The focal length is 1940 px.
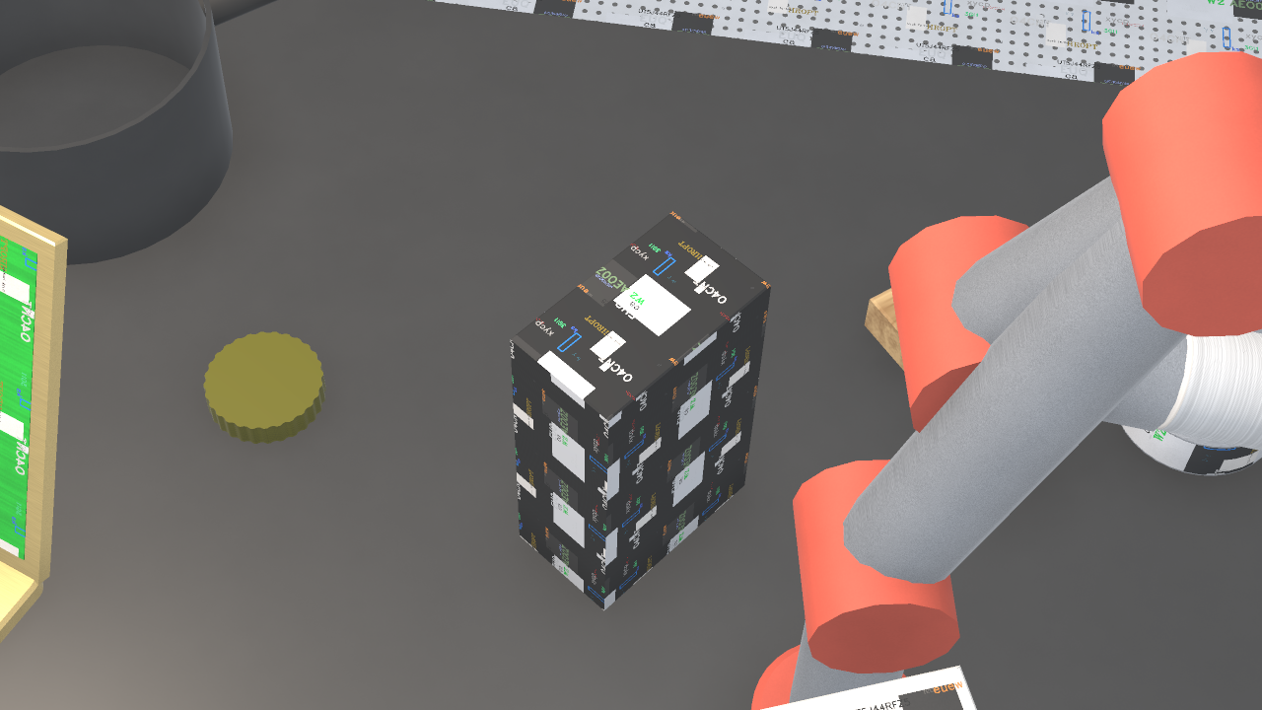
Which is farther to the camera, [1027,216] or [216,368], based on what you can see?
[1027,216]

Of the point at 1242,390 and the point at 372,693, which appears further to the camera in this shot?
the point at 372,693

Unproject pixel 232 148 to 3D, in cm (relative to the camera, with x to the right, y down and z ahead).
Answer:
(-22.7, -11.8, 110.6)

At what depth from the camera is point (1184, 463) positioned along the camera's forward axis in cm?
98.5

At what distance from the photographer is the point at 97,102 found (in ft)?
3.677

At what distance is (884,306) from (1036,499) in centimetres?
12.8

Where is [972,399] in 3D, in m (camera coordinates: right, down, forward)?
(0.117, 0.015, 0.666)

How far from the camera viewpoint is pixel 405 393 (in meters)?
1.013

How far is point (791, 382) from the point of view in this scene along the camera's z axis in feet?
3.354

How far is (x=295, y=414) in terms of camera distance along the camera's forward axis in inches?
38.86

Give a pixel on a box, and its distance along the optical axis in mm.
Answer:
(636, 406), 818 mm

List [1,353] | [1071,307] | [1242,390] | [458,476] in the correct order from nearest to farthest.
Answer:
[1071,307] < [1242,390] < [1,353] < [458,476]

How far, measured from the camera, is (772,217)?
108.7 centimetres

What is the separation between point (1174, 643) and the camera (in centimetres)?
93.8

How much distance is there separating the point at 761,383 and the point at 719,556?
108 mm

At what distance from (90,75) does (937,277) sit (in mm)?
626

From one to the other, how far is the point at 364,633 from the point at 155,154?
281 millimetres

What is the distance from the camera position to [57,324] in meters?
0.850
